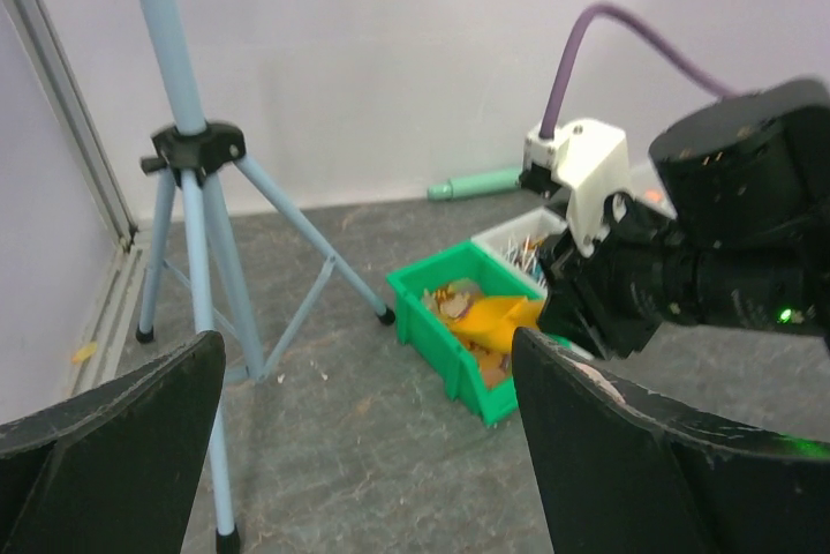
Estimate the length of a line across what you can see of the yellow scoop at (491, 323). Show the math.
Real size: about 5.5 cm
Edge pixels: (485, 347), (499, 297)
Size in pixels = sqrt((499 - 485)^2 + (347 - 297)^2) = 52 px
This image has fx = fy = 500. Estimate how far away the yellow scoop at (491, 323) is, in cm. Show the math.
Depth = focal length * real size / size in pixels = 500 * 5.5 / 52 = 52.9 cm
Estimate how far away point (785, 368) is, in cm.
53.8
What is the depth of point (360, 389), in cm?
53.0
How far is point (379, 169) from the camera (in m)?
0.785
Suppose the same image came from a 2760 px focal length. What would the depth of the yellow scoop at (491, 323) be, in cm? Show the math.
Depth = focal length * real size / size in pixels = 2760 * 5.5 / 52 = 291.9 cm
